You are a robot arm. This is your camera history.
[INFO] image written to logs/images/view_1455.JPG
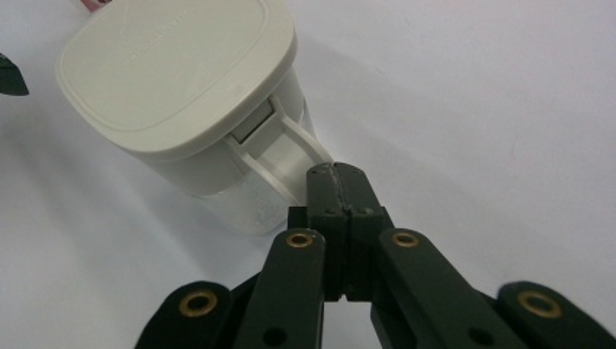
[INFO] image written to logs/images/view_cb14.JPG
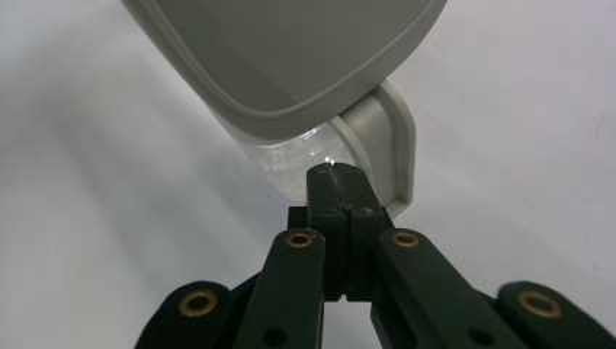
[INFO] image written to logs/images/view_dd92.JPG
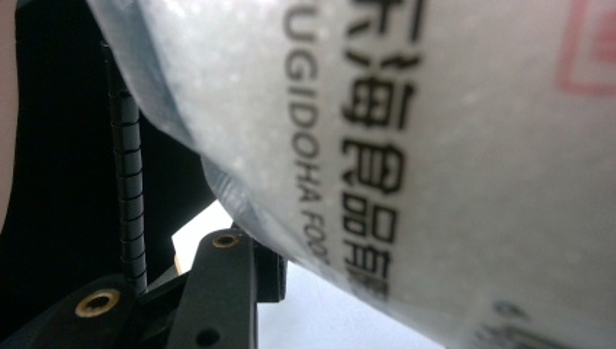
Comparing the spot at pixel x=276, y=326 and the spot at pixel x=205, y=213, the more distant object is the spot at pixel x=205, y=213.
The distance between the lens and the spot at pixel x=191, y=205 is 430 mm.
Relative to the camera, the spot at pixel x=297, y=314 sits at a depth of 256 mm.
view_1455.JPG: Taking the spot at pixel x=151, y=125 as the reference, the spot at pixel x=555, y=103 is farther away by 95 mm.
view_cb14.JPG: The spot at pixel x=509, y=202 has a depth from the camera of 160 mm.
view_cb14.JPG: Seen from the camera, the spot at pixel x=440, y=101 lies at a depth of 196 mm.
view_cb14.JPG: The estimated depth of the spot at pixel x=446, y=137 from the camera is 184 mm.
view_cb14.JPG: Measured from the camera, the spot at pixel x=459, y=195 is 167 mm away.
